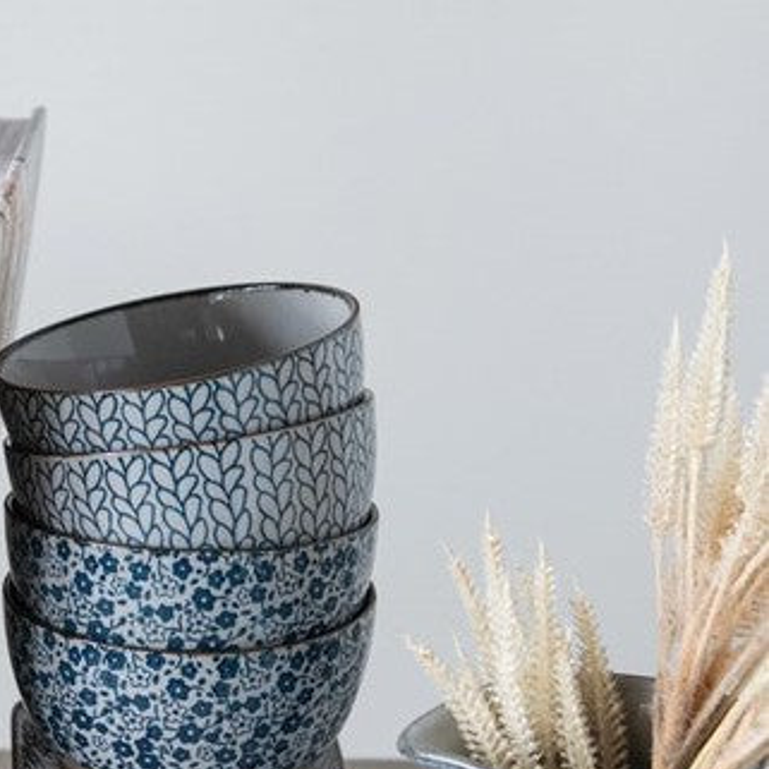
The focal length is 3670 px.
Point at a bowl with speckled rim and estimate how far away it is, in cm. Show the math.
Location: (183, 370)
Opposite edges: (1, 398), (360, 341)
Apparent span = sqrt((360 - 1)^2 + (398 - 341)^2) = 363 px
Actual span: about 12.6 cm
Distance = focal length * actual span / apparent span = 3670 * 12.6 / 363 = 127.4 cm
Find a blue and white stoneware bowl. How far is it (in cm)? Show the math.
Location: (188, 590)
Opposite edges: (15, 585), (365, 590)
Apparent span = sqrt((365 - 15)^2 + (590 - 585)^2) = 350 px
Actual span: about 11.5 cm
Distance = focal length * actual span / apparent span = 3670 * 11.5 / 350 = 120.6 cm
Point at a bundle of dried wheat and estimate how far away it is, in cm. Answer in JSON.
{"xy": [533, 681], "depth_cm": 113.3}
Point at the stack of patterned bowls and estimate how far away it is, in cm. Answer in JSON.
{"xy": [192, 540], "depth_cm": 119.2}
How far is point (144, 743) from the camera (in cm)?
122.2
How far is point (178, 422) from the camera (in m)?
1.18
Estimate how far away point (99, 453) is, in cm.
119.1
